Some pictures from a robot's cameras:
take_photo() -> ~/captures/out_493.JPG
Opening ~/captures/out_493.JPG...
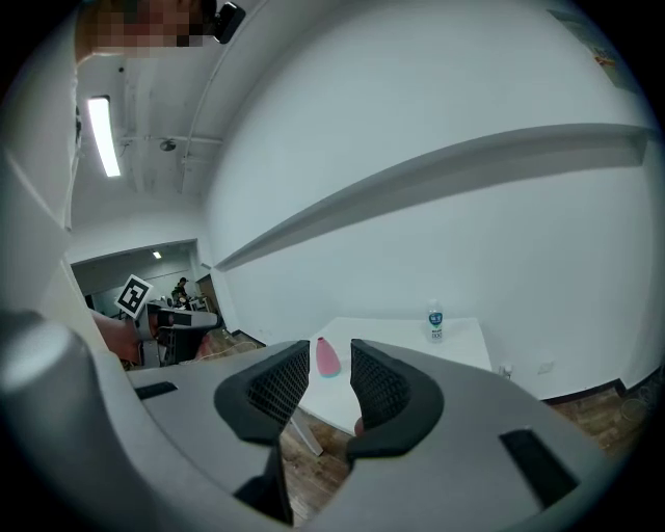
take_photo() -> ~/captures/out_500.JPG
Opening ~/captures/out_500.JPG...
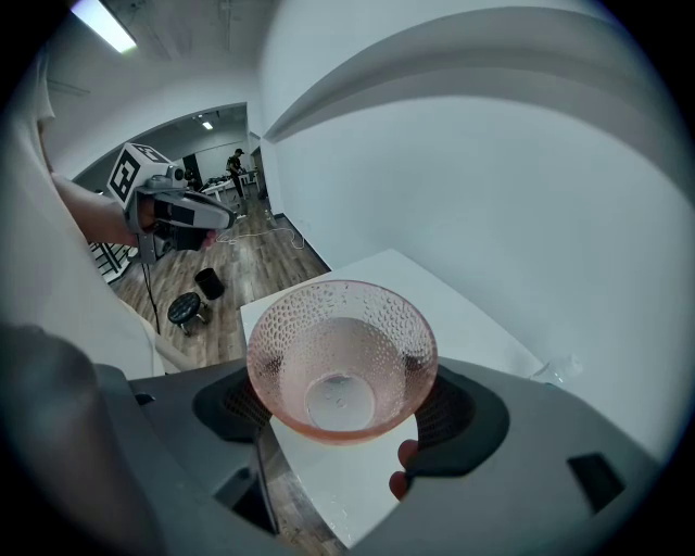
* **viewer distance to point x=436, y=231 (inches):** 20.6
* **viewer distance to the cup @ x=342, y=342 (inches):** 3.7
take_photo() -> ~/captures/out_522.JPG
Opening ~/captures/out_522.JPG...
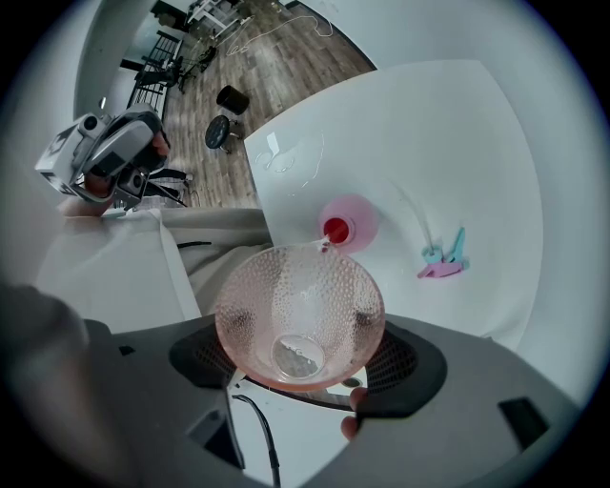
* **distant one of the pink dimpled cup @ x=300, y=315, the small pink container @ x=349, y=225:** small pink container
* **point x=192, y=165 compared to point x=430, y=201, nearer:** point x=430, y=201
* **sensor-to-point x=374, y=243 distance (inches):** 9.6
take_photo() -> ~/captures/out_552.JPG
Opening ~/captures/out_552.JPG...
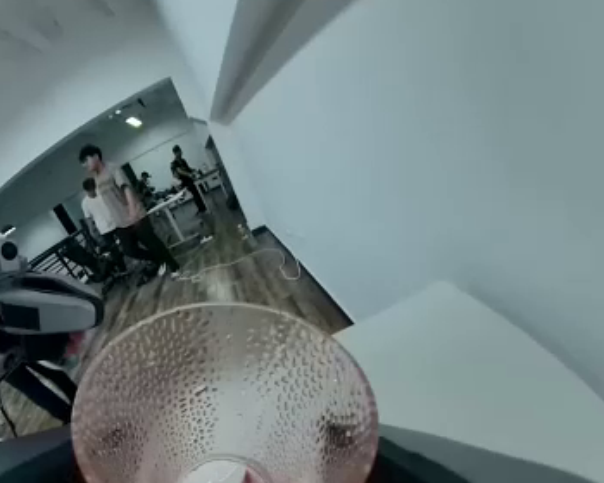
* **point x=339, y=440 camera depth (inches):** 3.0
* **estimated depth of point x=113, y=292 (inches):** 129.7
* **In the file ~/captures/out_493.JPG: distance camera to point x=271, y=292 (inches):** 66.1
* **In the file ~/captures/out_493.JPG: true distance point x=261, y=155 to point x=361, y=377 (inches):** 60.7
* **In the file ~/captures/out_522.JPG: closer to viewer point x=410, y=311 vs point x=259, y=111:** point x=410, y=311
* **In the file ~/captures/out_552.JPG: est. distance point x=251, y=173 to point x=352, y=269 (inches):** 77.8
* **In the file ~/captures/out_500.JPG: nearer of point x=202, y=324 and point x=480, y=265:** point x=480, y=265
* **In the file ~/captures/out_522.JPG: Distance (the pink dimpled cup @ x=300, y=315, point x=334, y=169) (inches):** 9.8
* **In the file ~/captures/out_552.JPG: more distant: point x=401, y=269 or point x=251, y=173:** point x=251, y=173
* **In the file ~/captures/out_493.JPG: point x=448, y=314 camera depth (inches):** 25.6
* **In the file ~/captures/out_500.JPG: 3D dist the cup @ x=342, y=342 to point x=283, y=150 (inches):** 102.5
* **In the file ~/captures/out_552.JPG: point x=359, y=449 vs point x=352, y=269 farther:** point x=352, y=269
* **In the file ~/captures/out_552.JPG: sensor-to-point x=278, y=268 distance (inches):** 97.7
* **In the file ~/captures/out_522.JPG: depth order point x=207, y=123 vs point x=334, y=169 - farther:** point x=207, y=123
